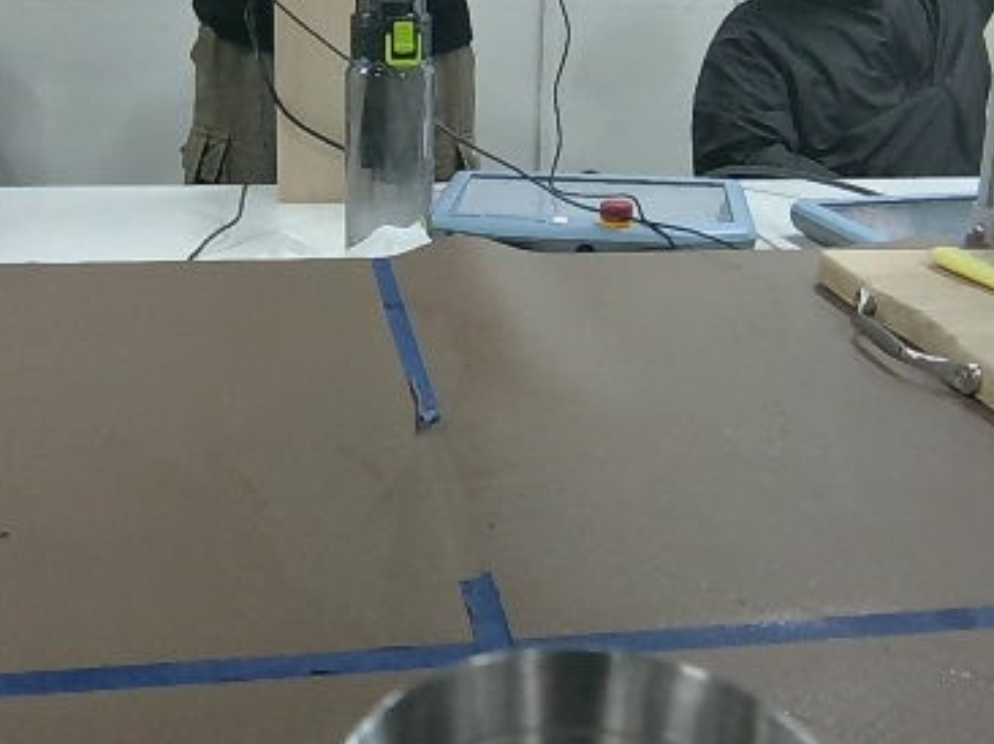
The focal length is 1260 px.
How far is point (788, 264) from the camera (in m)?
0.736
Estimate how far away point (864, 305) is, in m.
0.619
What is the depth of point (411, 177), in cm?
97.9
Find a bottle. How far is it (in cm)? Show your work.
Position in the image: (387, 69)
Opposite edges: (346, 119), (430, 119)
Apparent size = 430 - 346 = 84 px
True size ≈ 6.5 cm
Depth = focal length × true size / apparent size = 1260 × 6.5 / 84 = 97.5 cm
